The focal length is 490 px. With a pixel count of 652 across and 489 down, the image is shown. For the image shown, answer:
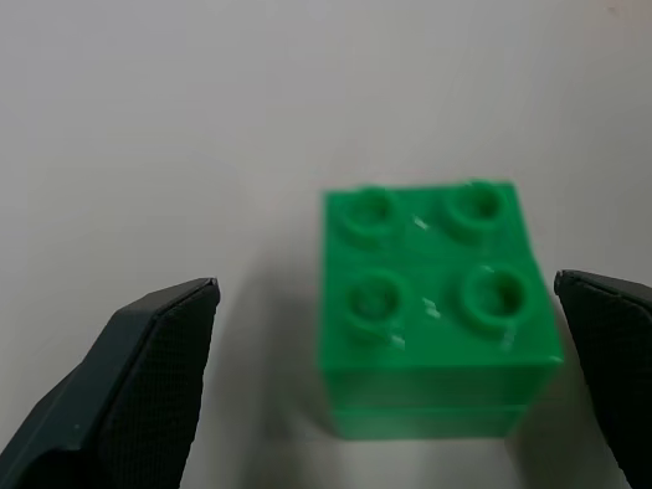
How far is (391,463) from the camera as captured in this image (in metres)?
0.091

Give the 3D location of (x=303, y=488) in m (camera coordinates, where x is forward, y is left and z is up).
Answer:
(0.089, 0.004, -0.045)

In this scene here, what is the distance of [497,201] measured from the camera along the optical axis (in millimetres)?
80

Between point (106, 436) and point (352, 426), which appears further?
point (352, 426)

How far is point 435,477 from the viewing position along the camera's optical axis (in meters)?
0.089

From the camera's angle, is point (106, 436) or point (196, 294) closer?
point (106, 436)

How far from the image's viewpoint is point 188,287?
0.090m

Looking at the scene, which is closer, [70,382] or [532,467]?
[70,382]

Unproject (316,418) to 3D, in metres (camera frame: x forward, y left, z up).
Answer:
(0.096, 0.002, -0.035)

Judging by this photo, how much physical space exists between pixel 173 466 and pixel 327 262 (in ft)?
0.128

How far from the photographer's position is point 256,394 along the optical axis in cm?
10.0

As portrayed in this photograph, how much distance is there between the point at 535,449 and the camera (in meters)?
0.090

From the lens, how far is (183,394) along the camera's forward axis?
79 millimetres

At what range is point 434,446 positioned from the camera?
0.302ft

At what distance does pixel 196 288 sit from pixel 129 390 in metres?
0.030

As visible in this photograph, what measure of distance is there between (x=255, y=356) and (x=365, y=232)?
0.043 metres

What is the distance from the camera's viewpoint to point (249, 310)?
112 millimetres

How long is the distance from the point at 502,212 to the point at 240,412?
0.207ft

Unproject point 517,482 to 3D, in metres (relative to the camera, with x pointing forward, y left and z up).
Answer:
(0.086, -0.035, -0.044)
